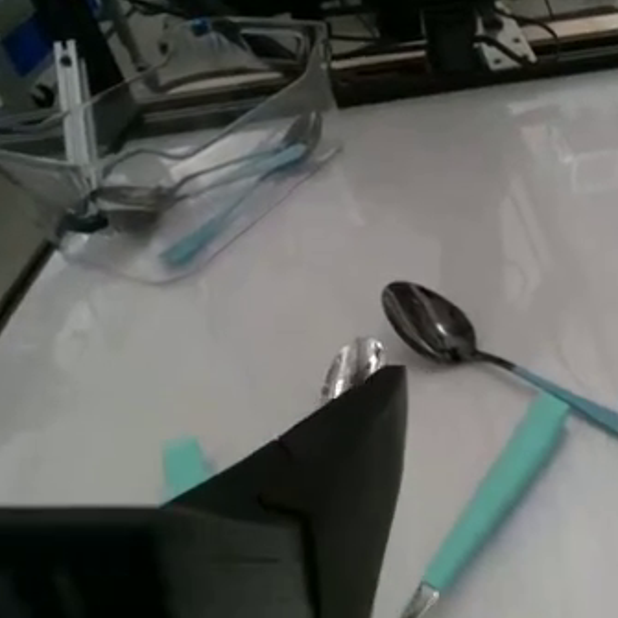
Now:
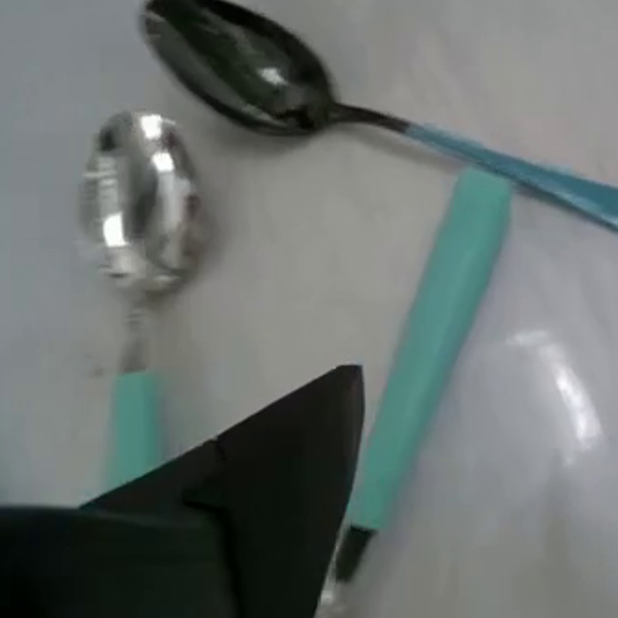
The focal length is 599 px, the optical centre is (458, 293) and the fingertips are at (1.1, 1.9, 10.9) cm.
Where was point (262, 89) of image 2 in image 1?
[433, 334]
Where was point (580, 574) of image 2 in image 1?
out of view
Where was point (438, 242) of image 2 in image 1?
[515, 433]
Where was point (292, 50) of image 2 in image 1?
[455, 316]
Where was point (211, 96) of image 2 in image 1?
[406, 335]
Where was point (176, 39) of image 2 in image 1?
[395, 304]
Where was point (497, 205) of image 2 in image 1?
[557, 418]
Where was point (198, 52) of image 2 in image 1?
[405, 311]
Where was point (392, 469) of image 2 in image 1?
[458, 556]
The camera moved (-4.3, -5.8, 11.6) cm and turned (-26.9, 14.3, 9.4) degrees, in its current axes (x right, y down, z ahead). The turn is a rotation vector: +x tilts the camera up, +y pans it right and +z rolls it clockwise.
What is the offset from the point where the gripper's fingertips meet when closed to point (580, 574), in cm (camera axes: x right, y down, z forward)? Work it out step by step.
In image 1: out of view, so can't triangulate
Depth by eye ≈ 16.4 cm
Right of the camera = (x - centre x) × depth / focal length = (580 - 458) × 16.4 / 599 = 3.3 cm
Down from the camera = (y - centre y) × depth / focal length = (574 - 293) × 16.4 / 599 = 7.7 cm
Offset = (right, down, depth) - fingertips = (3.3, 7.7, 16.4) - (1.1, 1.9, 10.9) = (2.2, 5.8, 5.5) cm
Is that point where the fingertips would close? no
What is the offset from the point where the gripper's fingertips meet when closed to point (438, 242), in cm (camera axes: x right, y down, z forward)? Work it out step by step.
In image 1: (515, 433)
Lens distortion: small
Without the rotation = (515, 433) rotated by (26.9, -14.3, -9.4) degrees = (361, 148)
Shift in y = 148 - 242 = -94 px
Pixels from centre = 148 - 293 = -145 px
Depth = (focal length × move down - pixels from centre × move ahead) / shift = (599 × (-5.8) - (-145) × 11.6) / (-94) = (-3474.2 - (-1682)) / (-94) = -1792.2 / (-94) = 19.1 cm
Right of the camera = (x - centre x) × depth / focal length = (438 - 458) × 19.1 / 599 = -0.6 cm
Down from the camera = (y - centre y) × depth / focal length = (242 - 293) × 19.1 / 599 = -1.6 cm
Offset = (right, down, depth) - fingertips = (-0.6, -1.6, 19.1) - (1.1, 1.9, 10.9) = (-1.7, -3.5, 8.2) cm
Is that point where the fingertips would close? no
